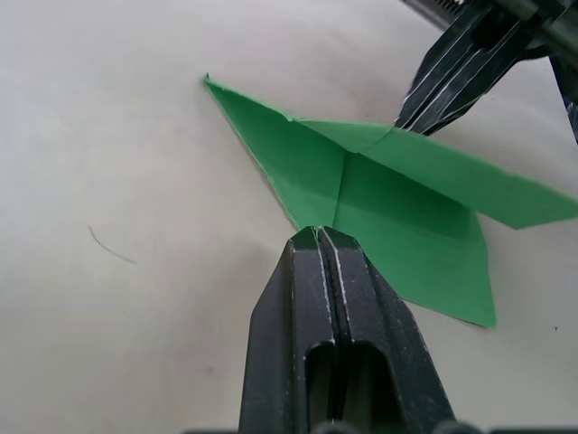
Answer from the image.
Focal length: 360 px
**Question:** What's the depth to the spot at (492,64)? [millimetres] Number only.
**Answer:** 139

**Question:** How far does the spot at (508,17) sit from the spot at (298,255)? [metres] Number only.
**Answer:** 0.136

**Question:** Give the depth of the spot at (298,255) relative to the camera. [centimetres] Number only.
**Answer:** 7.2

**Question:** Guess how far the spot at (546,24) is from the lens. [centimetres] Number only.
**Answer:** 13.2

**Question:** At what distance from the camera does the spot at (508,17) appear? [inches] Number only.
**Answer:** 5.4

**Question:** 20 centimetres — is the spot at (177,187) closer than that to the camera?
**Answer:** Yes.

